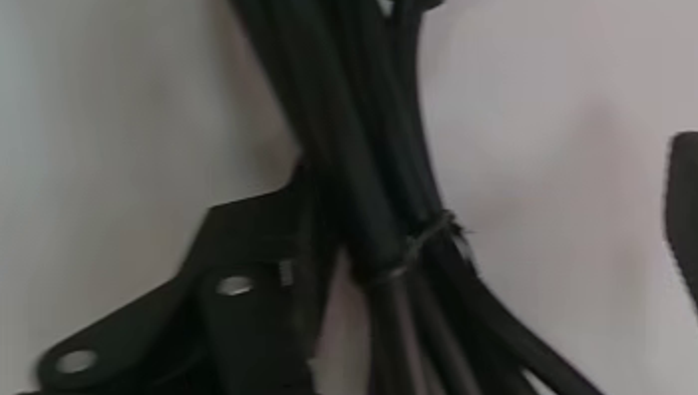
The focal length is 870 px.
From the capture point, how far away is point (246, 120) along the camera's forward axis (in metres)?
0.179

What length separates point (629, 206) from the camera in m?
0.186

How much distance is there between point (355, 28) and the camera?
14.5cm

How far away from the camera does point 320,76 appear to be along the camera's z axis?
0.142 metres

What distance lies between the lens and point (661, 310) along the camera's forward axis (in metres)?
0.187

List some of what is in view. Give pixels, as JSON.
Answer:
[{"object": "thick black power cable", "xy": [377, 154]}]

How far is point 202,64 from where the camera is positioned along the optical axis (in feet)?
0.579

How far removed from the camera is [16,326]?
0.169 meters
